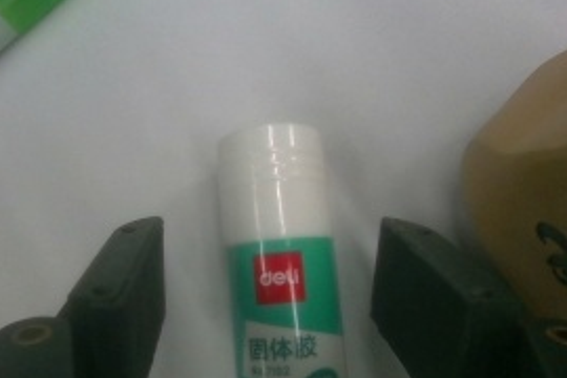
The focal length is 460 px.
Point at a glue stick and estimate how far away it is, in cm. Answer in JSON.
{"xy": [288, 313], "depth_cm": 9.5}
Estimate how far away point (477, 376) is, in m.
0.069
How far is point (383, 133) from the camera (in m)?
0.124
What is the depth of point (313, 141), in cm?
10.6
